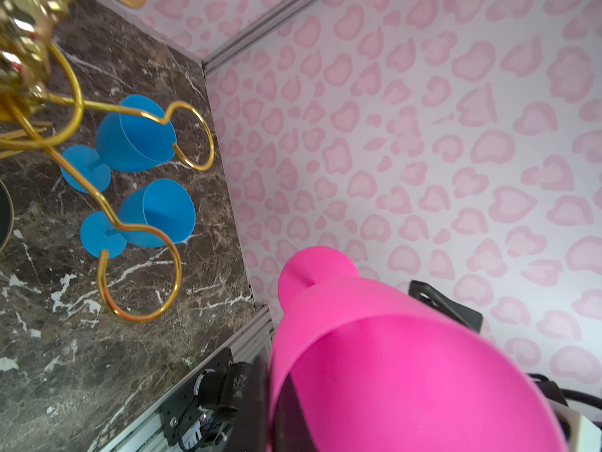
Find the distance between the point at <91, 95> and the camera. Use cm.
39.8 centimetres
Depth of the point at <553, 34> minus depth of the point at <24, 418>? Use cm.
26.7 centimetres
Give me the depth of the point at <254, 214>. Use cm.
79.6 centimetres
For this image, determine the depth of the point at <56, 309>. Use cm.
30.6 centimetres
